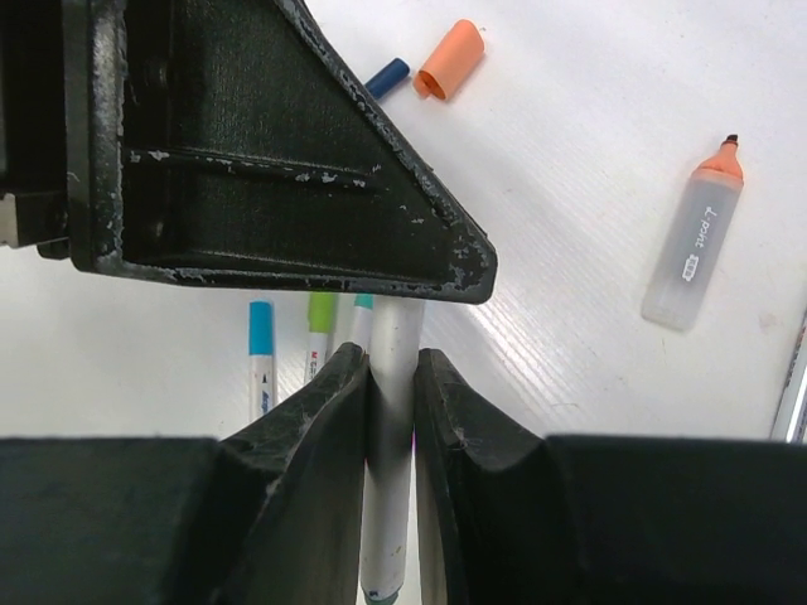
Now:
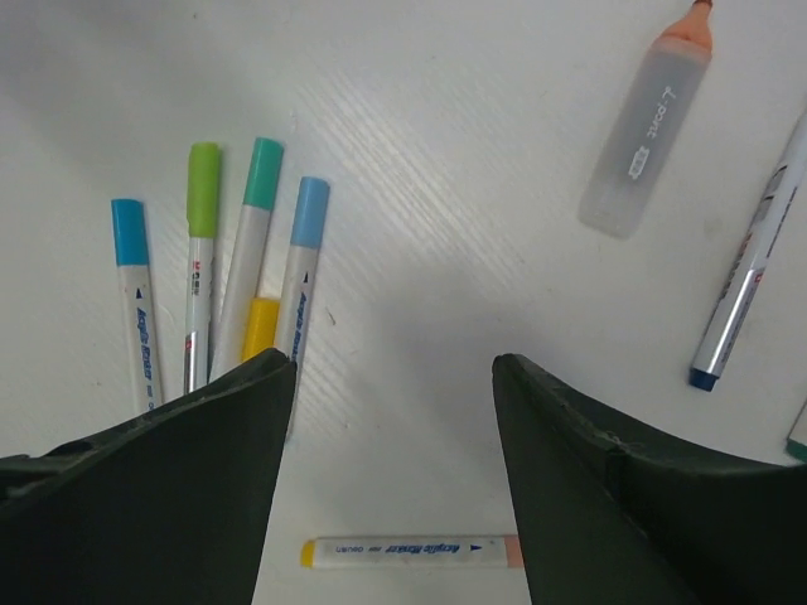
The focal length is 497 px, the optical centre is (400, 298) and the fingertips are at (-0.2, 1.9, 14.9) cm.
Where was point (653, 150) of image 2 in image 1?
[702, 257]
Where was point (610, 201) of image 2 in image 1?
[669, 299]
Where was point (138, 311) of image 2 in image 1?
[263, 394]
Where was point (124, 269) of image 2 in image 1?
[255, 358]
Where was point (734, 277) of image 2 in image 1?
[794, 368]
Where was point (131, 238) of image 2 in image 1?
[261, 332]
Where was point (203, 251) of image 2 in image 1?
[320, 343]
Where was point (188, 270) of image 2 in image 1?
[307, 360]
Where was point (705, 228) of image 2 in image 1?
[760, 323]
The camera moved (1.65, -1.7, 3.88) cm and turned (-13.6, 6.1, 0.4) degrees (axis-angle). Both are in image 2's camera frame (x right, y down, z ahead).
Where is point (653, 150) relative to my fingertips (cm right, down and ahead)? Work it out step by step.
In image 1: (702, 257)
Lens distortion: small, but there's too little parallax to triangulate reliably
Depth by eye ≈ 19.7 cm
Right of the camera ≈ 10.2 cm
Down from the camera ≈ -5.9 cm
From the fingertips = (right, down, depth) - fingertips = (10.2, -5.9, 19.7) - (-0.2, 1.9, 14.9) = (10.4, -7.8, 4.8) cm
Between the fingers? no
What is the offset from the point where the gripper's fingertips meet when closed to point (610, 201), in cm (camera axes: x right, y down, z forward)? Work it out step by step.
In image 1: (669, 299)
Lens distortion: small, but there's too little parallax to triangulate reliably
Depth by eye ≈ 20.1 cm
Right of the camera = (x - centre x) × depth / focal length = (610 - 400) × 20.1 / 497 = 8.5 cm
Down from the camera = (y - centre y) × depth / focal length = (201 - 298) × 20.1 / 497 = -3.9 cm
From the fingertips = (right, down, depth) - fingertips = (8.5, -3.9, 20.1) - (-0.2, 1.9, 14.9) = (8.7, -5.8, 5.2) cm
Between the fingers? no
